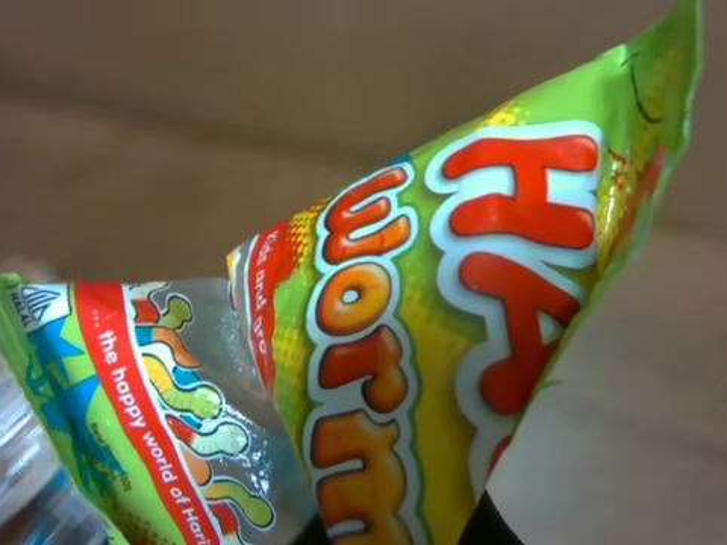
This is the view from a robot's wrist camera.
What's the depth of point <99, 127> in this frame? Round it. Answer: Maybe 0.48 m.
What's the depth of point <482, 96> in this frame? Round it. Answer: Maybe 0.32 m.
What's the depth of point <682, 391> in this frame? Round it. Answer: Maybe 0.33 m.
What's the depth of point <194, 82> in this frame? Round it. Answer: Maybe 0.39 m.
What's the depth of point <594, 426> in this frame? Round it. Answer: Maybe 0.33 m.
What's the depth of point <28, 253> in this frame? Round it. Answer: Maybe 0.44 m.
